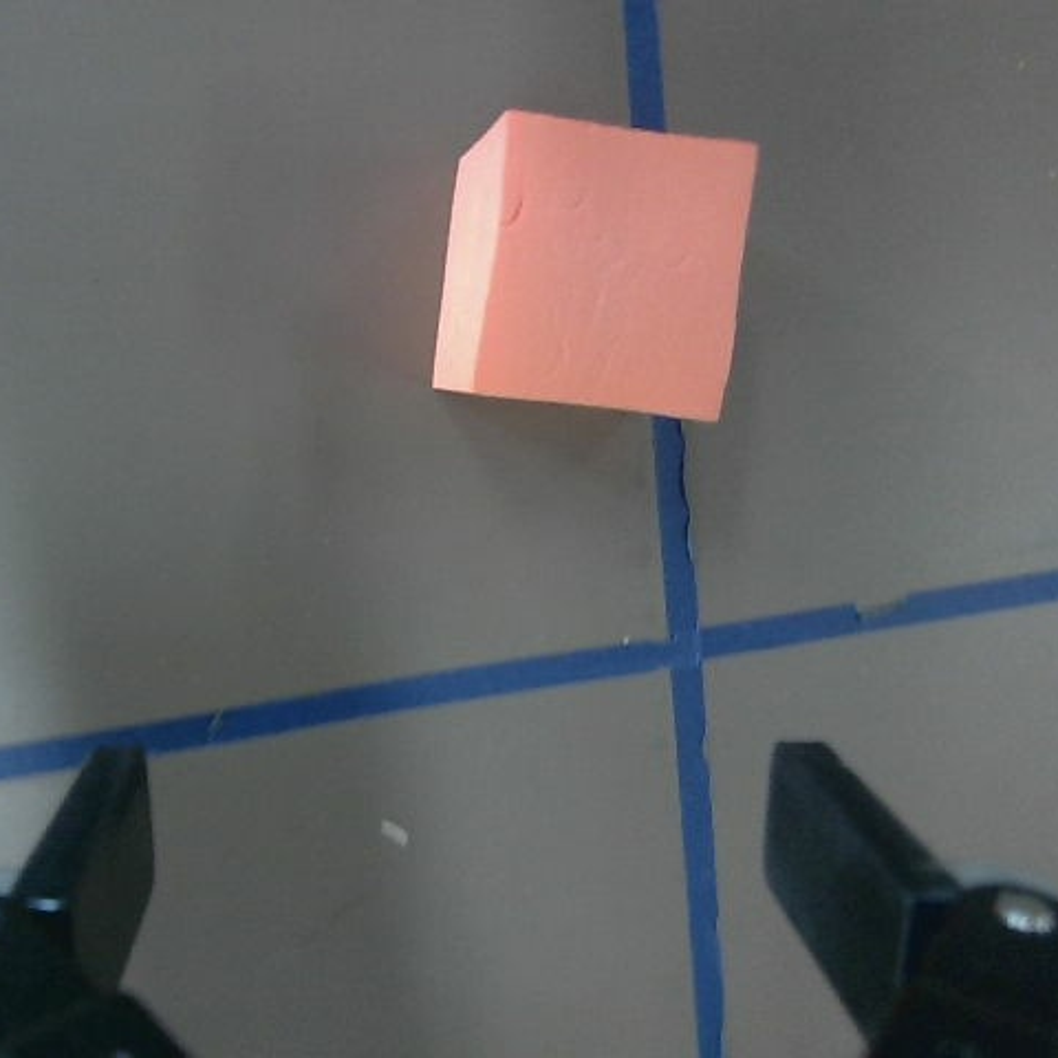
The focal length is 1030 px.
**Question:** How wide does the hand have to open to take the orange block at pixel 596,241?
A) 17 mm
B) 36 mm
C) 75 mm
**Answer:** C

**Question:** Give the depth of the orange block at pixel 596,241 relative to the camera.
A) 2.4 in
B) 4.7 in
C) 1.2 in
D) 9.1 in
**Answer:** D

